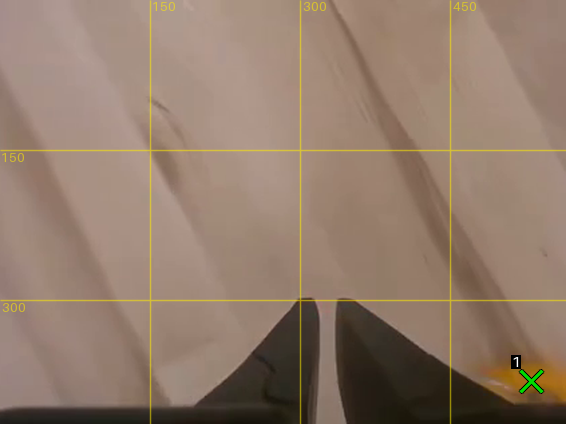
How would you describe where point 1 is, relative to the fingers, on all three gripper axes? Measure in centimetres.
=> 8.5 cm to the right, 5.3 cm down and 4.2 cm forward.
